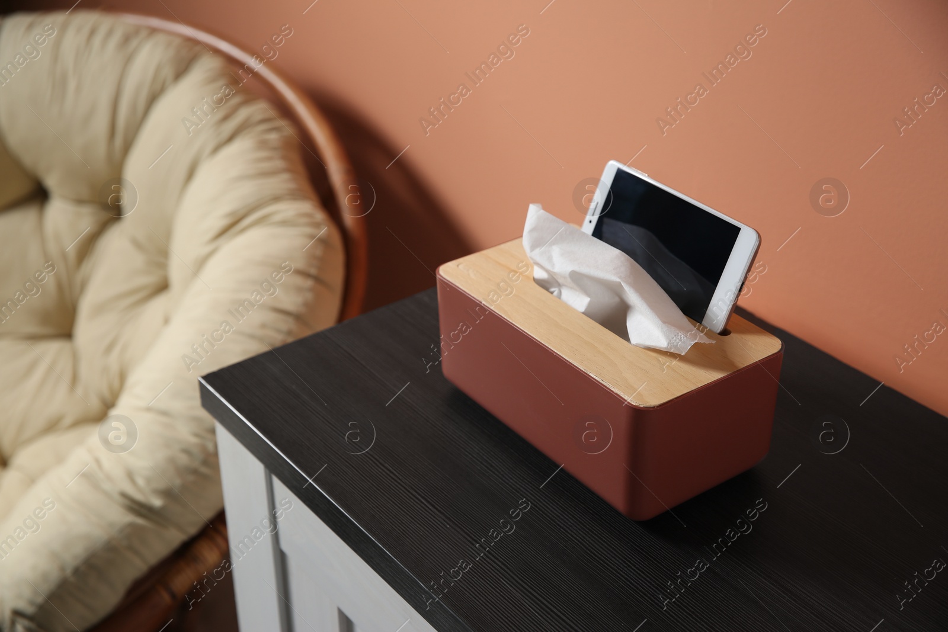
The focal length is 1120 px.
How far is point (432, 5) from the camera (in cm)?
121.9
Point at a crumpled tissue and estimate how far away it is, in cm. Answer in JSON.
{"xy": [605, 285], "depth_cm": 77.8}
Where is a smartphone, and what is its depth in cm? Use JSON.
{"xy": [674, 241], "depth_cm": 78.9}
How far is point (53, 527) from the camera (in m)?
1.051
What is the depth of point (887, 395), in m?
0.891
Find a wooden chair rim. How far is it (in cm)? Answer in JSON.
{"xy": [320, 143], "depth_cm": 136.9}
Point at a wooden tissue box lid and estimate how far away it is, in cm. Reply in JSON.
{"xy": [597, 340], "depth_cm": 77.1}
